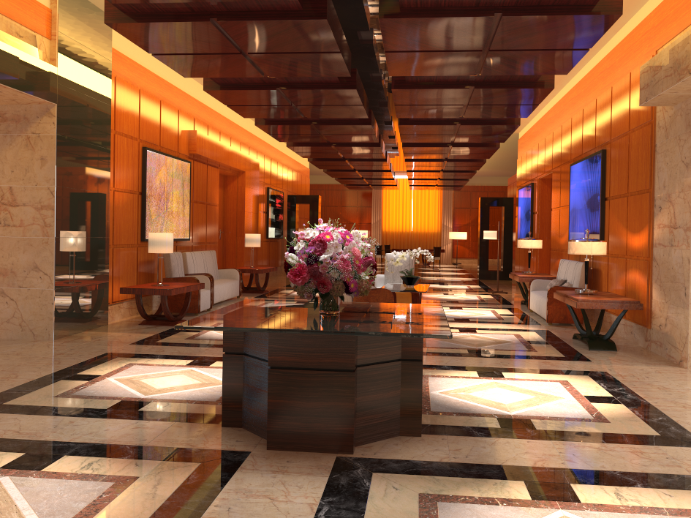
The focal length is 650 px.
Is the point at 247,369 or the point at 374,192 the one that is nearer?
the point at 247,369

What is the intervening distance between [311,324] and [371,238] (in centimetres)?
2747

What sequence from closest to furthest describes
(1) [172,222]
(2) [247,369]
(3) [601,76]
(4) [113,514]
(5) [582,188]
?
(4) [113,514] → (2) [247,369] → (3) [601,76] → (5) [582,188] → (1) [172,222]

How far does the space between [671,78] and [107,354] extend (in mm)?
6224

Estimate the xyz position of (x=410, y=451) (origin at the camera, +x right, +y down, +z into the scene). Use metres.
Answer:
(0.39, 1.15, 3.90)

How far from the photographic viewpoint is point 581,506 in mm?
3144

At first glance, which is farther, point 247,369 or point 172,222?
point 172,222

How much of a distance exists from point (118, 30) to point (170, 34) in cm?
49

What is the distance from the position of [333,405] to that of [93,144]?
5.98 meters

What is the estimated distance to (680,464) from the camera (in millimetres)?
3742

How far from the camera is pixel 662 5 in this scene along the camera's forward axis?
7207 millimetres

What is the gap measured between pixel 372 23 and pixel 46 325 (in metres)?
5.64

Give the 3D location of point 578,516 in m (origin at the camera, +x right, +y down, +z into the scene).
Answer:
(1.08, 1.19, 3.03)

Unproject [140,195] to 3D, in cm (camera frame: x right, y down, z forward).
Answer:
(-314, -97, 990)

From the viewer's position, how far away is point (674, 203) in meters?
6.87

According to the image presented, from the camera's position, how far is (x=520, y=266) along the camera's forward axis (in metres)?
16.8

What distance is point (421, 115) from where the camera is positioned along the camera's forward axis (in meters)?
10.6

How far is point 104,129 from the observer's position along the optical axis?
8605 millimetres

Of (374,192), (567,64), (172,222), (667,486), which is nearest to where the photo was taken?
(667,486)

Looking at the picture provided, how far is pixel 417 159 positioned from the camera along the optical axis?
1734cm

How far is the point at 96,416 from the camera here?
4.52 metres

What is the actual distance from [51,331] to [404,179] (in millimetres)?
24832

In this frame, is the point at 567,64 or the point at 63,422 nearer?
the point at 63,422
